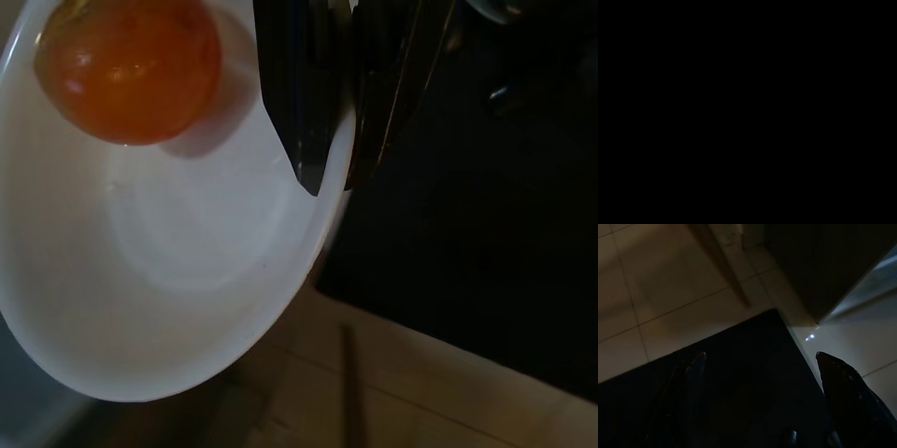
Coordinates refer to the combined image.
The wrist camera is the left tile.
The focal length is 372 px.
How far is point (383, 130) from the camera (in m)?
0.075
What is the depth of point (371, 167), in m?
0.084
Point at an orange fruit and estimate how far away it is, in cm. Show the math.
Pixel: (129, 71)
Edges: (35, 72), (221, 72)
Span in pixels = 221 − 35 = 186 px
Actual span ≈ 5.7 cm
Distance = focal length × actual span / span in pixels = 372 × 5.7 / 186 = 11.4 cm
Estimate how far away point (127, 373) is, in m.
0.111
